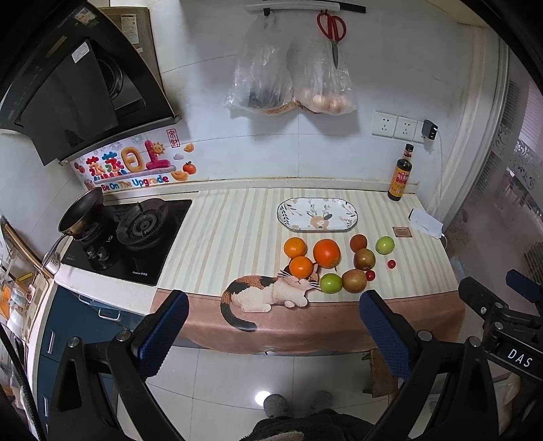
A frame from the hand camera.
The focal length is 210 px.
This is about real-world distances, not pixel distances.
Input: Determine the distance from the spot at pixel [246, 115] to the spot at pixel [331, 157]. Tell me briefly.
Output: Around 341 millimeters, point to point.
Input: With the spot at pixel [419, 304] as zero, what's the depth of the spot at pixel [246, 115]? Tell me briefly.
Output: Estimated 151 millimeters.
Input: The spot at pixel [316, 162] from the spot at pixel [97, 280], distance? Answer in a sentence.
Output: I get 959 millimeters.
